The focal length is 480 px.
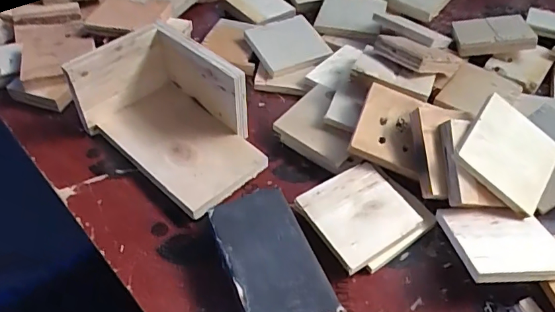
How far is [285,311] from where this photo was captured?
1.236ft

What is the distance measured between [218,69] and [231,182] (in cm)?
11.3

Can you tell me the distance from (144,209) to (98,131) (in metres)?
0.116

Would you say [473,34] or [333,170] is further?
[473,34]

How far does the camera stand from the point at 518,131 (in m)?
0.474

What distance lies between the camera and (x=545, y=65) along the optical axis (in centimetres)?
61.4

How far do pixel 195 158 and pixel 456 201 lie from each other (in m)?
0.261

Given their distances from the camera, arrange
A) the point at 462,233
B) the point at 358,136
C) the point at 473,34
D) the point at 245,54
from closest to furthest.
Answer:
1. the point at 462,233
2. the point at 358,136
3. the point at 245,54
4. the point at 473,34

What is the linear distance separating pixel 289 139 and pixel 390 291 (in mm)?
190

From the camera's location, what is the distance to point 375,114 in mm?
497

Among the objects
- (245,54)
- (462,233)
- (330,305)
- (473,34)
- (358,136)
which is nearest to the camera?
(330,305)

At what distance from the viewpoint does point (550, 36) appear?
61.8 centimetres

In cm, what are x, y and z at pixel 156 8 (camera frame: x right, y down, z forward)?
(-14.5, -17.6, 56.9)

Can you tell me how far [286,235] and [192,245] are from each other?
9.5cm

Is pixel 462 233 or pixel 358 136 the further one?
pixel 358 136

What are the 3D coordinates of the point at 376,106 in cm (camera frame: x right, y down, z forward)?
(10.3, -5.1, 49.8)

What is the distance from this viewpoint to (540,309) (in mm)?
397

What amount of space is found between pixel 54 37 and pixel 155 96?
16.6 centimetres

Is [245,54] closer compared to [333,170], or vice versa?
[333,170]

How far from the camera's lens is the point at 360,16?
2.050 feet

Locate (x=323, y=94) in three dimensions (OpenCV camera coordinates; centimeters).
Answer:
(5.4, -7.2, 55.7)

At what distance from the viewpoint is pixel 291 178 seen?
0.506 m

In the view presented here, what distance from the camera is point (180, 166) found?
0.486m
